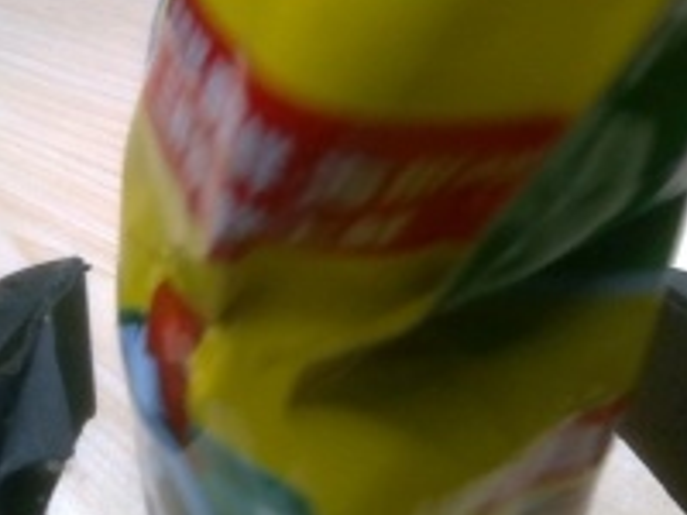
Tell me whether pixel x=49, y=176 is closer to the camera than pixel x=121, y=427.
no
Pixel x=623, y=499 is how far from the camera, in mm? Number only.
166
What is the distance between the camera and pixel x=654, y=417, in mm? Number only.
92
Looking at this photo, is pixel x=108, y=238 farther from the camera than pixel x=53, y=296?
yes
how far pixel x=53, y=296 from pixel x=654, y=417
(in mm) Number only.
73
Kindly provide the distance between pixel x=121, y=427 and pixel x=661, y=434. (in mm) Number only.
125
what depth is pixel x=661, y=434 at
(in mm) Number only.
91
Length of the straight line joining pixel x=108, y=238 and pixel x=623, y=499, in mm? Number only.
166
